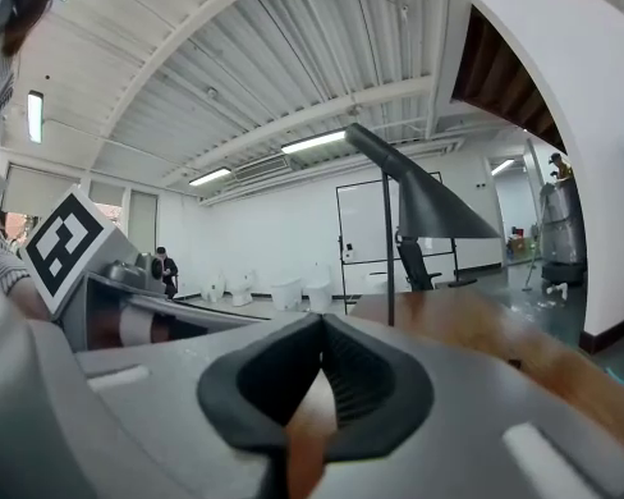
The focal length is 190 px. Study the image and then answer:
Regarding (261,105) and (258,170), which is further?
(258,170)

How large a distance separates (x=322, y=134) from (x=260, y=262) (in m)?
3.081

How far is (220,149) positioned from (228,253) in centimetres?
268.7

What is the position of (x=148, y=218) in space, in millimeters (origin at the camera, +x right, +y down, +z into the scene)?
(-3954, -622, 3879)

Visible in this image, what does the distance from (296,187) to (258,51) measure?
281.1cm

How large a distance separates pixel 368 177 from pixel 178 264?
4.880 m

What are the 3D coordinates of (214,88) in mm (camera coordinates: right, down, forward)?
(-1189, -1818, 1656)

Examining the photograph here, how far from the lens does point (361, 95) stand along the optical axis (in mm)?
1844

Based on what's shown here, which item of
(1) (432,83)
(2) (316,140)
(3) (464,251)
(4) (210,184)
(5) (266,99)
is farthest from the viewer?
(4) (210,184)

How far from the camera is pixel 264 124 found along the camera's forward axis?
250.5 cm

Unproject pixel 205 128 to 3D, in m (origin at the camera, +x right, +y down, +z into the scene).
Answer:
(-1.674, -1.786, 2.394)

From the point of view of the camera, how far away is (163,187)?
12.730 ft

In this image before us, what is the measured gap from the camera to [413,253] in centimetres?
144.9

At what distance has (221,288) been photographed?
4.627m

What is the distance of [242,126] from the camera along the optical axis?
2.459 meters

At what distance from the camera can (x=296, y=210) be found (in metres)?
4.030

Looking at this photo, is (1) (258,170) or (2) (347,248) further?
(1) (258,170)

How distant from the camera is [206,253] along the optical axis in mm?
5052

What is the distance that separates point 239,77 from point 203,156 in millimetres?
1909

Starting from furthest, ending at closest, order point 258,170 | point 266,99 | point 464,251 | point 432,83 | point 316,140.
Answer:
point 258,170 > point 464,251 > point 316,140 > point 266,99 > point 432,83

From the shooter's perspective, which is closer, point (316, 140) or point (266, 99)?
point (266, 99)

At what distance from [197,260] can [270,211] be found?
97.92 inches

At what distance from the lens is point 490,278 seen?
7.750 feet
